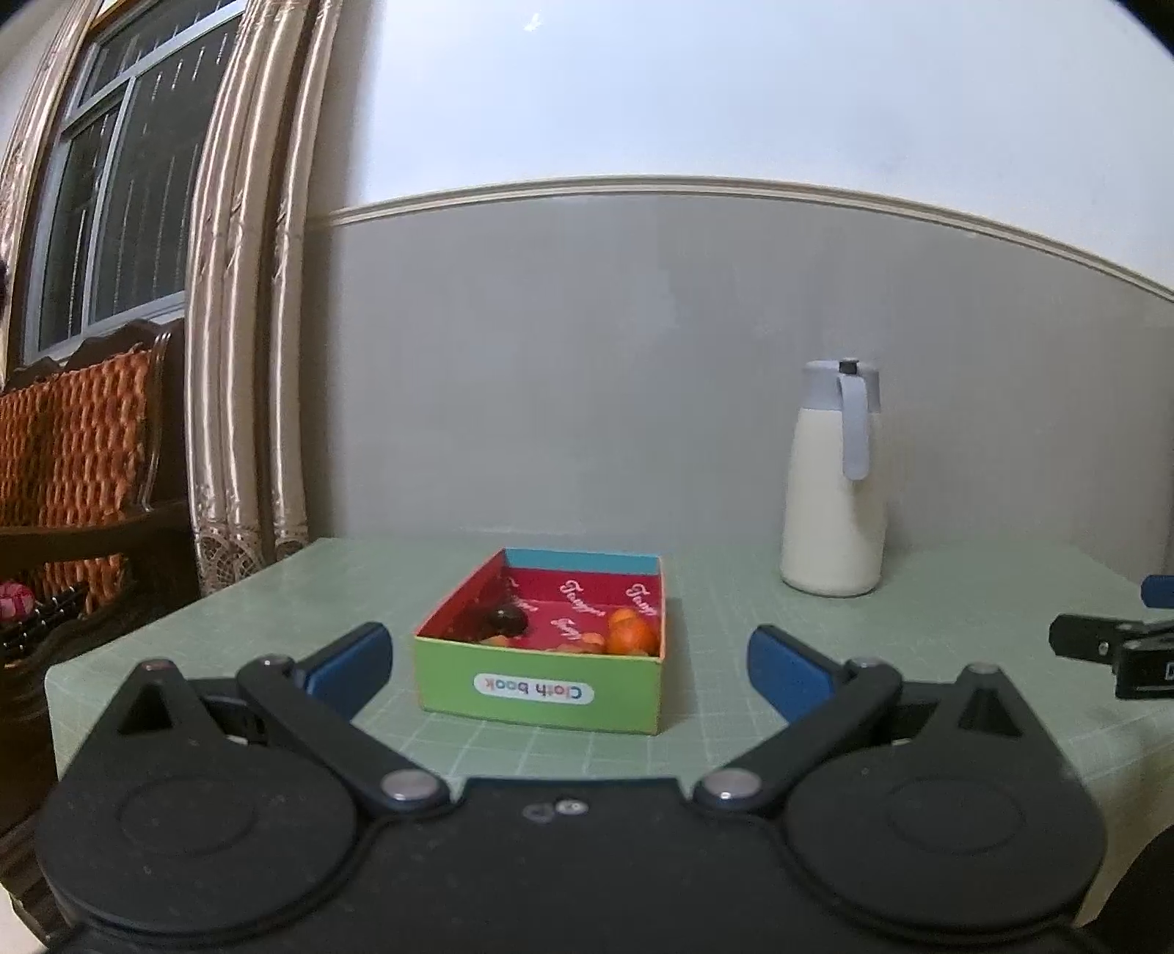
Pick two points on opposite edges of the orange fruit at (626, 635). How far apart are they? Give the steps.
True span: about 3.8 cm
Endpoints: (607, 635), (657, 635)
Span in pixels = 657 - 607 = 50 px
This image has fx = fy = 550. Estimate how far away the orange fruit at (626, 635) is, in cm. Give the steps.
Distance = focal length * true span / span in pixels = 550 * 3.8 / 50 = 41.8 cm
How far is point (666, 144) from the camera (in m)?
0.705
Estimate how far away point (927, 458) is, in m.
0.701
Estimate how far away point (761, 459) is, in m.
0.742
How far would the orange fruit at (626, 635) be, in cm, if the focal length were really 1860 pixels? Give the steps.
Distance = focal length * true span / span in pixels = 1860 * 3.8 / 50 = 141.4 cm
